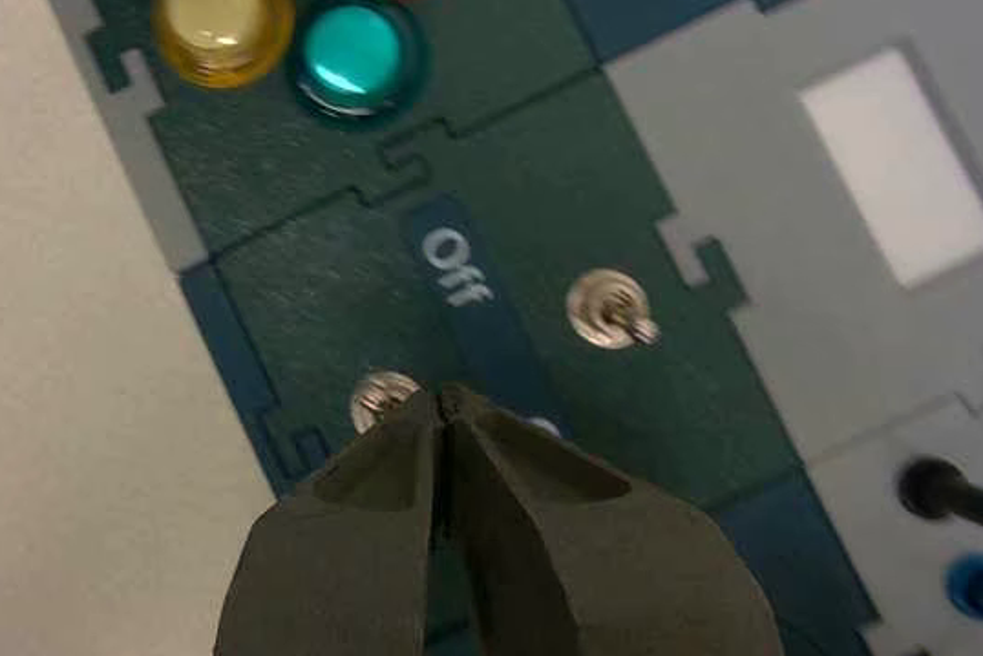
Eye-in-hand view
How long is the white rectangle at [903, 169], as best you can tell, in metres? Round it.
About 0.05 metres.
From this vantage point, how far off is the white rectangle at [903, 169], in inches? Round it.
About 7 inches.
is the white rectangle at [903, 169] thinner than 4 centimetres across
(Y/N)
Y.
